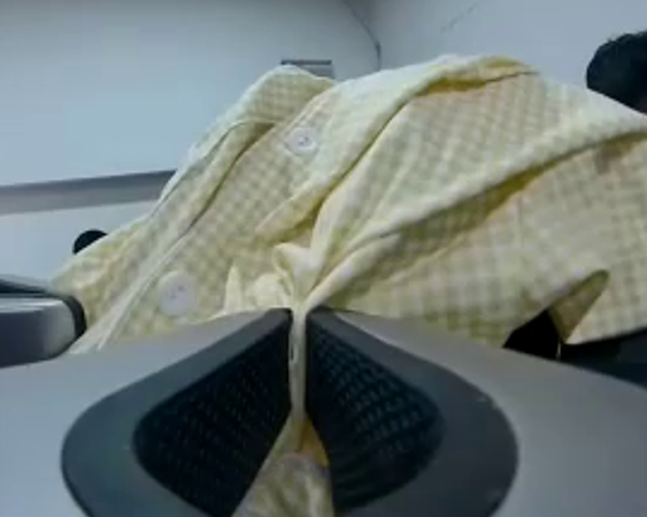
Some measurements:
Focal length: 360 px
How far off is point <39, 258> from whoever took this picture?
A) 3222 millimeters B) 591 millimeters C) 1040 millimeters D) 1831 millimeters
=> D
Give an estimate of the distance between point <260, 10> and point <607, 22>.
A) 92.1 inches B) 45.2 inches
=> A
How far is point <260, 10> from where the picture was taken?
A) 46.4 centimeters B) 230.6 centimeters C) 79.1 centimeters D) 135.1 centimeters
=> B
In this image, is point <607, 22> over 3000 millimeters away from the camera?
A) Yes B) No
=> B
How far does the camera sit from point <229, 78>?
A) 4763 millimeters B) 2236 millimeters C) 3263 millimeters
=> B
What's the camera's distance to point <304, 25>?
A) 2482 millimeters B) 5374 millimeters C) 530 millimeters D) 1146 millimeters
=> A
